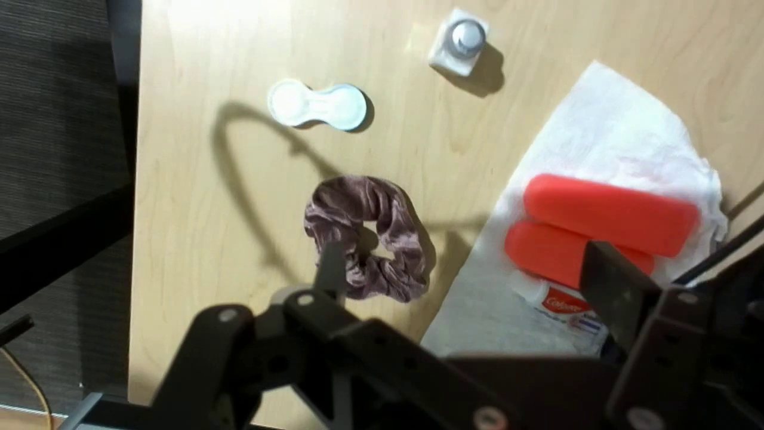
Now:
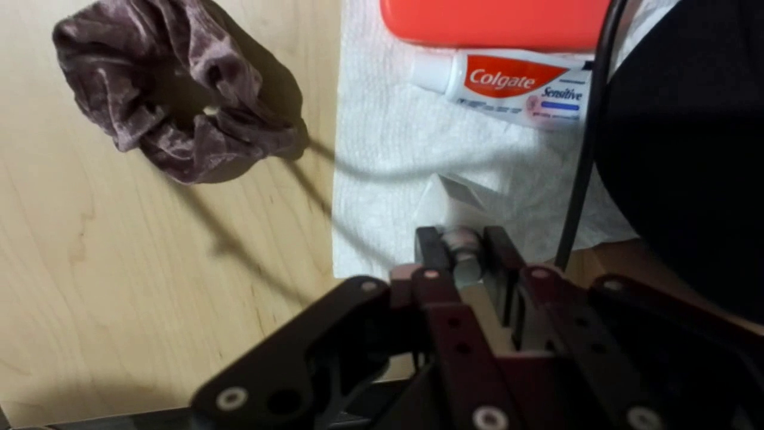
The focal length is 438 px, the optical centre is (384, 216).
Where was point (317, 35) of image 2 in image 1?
[461, 235]
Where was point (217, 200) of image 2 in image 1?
[351, 305]
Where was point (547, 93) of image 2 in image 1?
[584, 316]
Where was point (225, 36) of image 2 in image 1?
[415, 231]
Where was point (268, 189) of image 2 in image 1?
[387, 309]
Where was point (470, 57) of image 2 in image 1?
[551, 289]
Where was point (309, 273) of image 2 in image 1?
hidden
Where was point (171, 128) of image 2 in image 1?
[357, 268]
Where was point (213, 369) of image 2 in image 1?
[293, 408]
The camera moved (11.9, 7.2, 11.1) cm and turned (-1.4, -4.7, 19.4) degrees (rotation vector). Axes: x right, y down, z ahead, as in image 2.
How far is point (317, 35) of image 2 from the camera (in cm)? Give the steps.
Same point in image 1: (461, 235)
Lens distortion: small
Without the rotation = (461, 235) rotated by (1.4, 4.7, -19.4) degrees = (498, 191)
Parallax in x = 498 - 317 = 181 px
Pixels from centre = 498 - 384 = 114 px
Depth = (focal length × move right - pixels from centre × move ahead) / parallax = (438 × 11.9 - 114 × 11.1) / 181 = (5212.2 - 1265.4) / 181 = 3946.8 / 181 = 21.8 cm
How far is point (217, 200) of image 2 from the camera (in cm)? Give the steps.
Same point in image 1: (351, 305)
Lens distortion: small
Without the rotation = (351, 305) rotated by (1.4, 4.7, -19.4) degrees = (416, 294)
Parallax in x = 416 - 217 = 199 px
Pixels from centre = 416 - 384 = 32 px
Depth = (focal length × move right - pixels from centre × move ahead) / parallax = (438 × 11.9 - 32 × 11.1) / 199 = (5212.2 - 355.2) / 199 = 4857 / 199 = 24.4 cm
